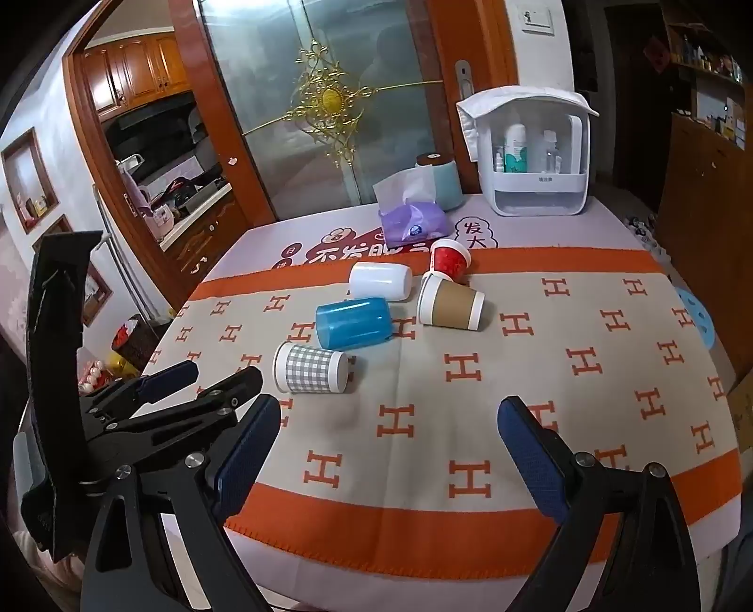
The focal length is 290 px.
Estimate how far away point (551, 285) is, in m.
0.447
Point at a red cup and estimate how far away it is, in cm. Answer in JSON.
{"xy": [451, 258], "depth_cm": 45.2}
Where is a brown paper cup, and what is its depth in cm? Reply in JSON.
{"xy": [445, 304], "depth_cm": 39.3}
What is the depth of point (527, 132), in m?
0.482
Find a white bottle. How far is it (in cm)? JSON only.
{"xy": [553, 164], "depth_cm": 51.6}
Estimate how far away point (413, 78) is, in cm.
56.5
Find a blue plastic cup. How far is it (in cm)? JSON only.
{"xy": [354, 324], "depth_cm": 41.2}
